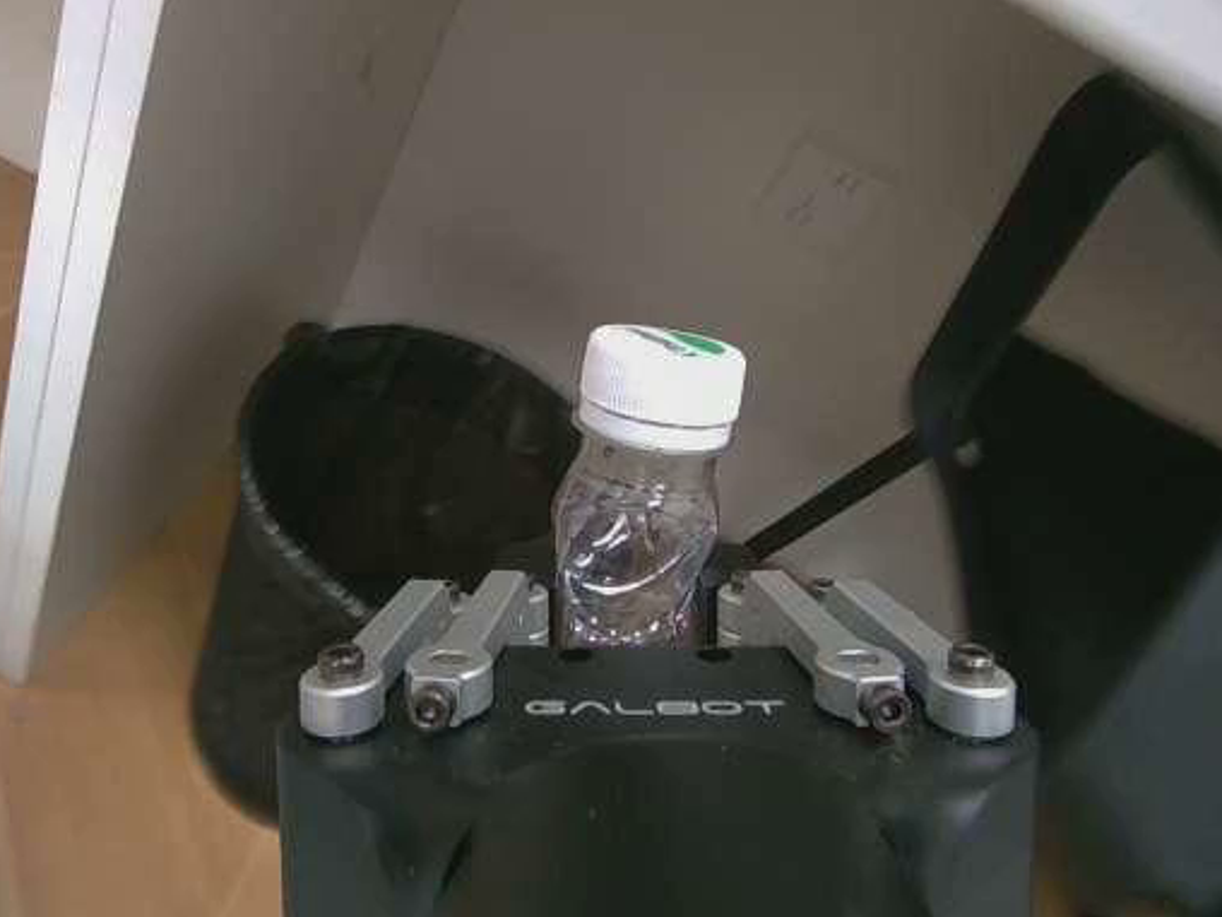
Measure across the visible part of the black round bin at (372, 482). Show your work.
Real span ≈ 25.2 cm
Edge pixels: (202, 654), (499, 355)
Span in pixels = sqrt((499 - 202)^2 + (654 - 355)^2) = 421 px
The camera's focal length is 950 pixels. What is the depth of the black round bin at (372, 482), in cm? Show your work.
Depth = focal length * real span / span in pixels = 950 * 25.2 / 421 = 56.9 cm
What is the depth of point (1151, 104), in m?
0.468
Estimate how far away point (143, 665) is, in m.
0.602
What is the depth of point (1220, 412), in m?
0.834
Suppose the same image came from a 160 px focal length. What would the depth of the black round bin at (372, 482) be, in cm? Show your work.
Depth = focal length * real span / span in pixels = 160 * 25.2 / 421 = 9.6 cm
